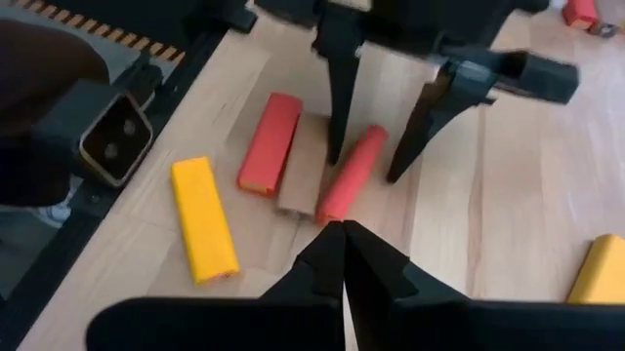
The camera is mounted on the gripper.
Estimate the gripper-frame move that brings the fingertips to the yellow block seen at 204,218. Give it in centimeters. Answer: Left: 7 cm; down: 3 cm; forward: 6 cm.
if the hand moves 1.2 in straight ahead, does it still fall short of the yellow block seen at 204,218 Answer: Yes.
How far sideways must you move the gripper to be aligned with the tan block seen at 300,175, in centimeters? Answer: Left: 2 cm.
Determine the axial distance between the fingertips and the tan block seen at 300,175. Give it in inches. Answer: ~4 in.
